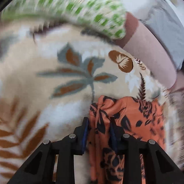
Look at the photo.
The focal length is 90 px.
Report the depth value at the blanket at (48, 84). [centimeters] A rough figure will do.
13 centimeters
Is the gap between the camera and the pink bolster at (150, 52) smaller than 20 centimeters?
No
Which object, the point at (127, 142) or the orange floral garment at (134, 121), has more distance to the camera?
The orange floral garment at (134, 121)
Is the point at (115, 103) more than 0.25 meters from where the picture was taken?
No
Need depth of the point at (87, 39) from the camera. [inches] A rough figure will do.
9 inches
